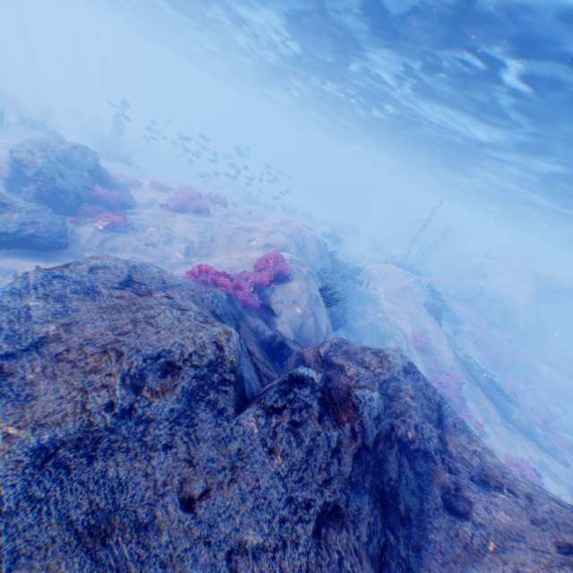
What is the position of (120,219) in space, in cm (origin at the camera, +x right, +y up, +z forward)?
(-687, 276, 1184)

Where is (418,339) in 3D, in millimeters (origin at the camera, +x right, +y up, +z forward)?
(7490, -3021, 16250)

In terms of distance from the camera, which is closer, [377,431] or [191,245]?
[377,431]

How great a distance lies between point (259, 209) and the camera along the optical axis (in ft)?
95.2

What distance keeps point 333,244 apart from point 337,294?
12.1m

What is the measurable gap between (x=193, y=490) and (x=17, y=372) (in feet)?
8.14

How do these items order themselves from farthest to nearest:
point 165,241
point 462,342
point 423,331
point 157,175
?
1. point 157,175
2. point 462,342
3. point 423,331
4. point 165,241

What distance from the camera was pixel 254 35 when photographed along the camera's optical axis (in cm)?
2077

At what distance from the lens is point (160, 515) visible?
2686mm

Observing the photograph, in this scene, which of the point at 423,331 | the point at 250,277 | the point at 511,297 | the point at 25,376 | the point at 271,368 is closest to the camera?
the point at 25,376

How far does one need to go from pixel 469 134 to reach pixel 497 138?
1969 mm

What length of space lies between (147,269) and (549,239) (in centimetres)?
5104

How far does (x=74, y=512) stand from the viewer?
2463mm

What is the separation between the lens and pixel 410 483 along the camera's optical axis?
13.8ft

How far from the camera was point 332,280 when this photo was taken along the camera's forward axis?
1770 cm

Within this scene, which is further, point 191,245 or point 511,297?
point 511,297

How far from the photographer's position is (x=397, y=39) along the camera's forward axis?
12477 mm

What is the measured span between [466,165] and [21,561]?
104 feet

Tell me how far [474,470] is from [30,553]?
5.77 meters

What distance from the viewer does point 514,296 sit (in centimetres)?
2855

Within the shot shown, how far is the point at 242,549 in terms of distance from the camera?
2705mm

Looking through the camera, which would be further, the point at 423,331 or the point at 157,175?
the point at 157,175

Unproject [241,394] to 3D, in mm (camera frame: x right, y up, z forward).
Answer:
(-580, -1383, 3674)
